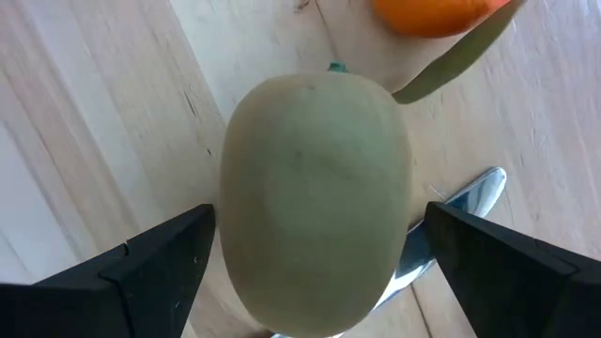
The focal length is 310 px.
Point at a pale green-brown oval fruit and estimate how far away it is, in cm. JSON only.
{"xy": [315, 162], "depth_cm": 6.6}
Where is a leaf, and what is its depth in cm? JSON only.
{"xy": [491, 29], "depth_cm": 7.5}
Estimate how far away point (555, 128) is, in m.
0.107
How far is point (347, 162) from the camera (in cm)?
6.6
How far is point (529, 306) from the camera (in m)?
0.066
